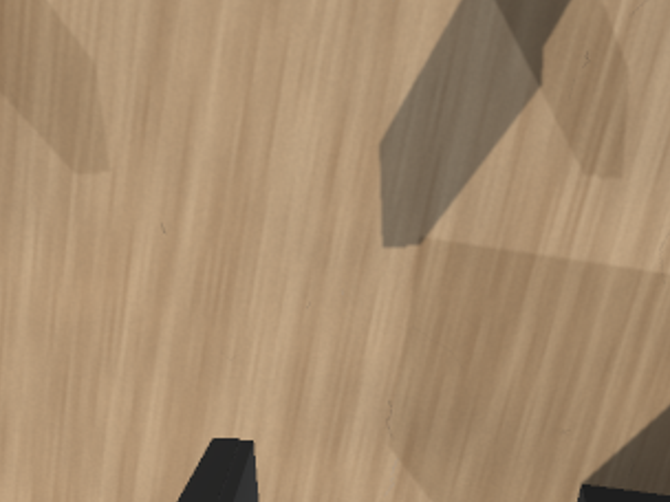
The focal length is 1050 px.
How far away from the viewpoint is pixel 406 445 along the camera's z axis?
0.20m

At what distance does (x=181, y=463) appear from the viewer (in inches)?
8.14

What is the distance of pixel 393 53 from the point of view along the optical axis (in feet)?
0.58

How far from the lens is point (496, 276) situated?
18.8 cm

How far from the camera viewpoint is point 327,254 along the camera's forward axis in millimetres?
190

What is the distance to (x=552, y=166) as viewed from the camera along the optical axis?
0.18 meters
